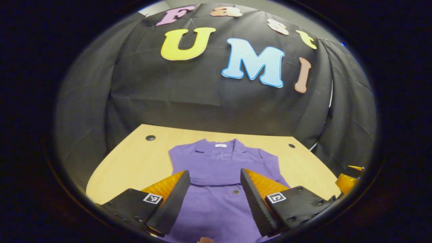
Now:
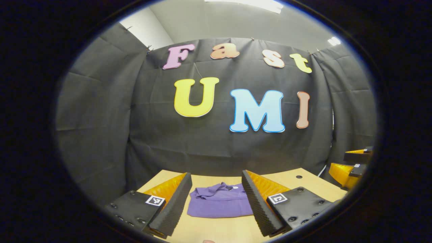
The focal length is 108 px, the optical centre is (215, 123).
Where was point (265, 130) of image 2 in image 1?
[262, 81]
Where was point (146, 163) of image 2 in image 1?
[125, 117]
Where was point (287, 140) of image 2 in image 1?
[283, 100]
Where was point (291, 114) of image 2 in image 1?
[290, 74]
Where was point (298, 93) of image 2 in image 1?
[300, 58]
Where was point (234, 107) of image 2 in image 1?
[229, 54]
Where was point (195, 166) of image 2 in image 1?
[178, 116]
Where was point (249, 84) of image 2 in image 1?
[249, 37]
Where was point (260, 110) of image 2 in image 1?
[258, 60]
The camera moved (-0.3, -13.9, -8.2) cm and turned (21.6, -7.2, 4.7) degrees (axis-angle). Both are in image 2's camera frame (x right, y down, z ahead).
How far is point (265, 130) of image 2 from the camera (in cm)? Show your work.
Same point in image 1: (262, 81)
Lens distortion: too large to triangulate
Estimated depth: about 70.6 cm
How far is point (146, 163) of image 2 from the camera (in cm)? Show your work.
Same point in image 1: (125, 117)
Lens distortion: too large to triangulate
Estimated depth: about 83.6 cm
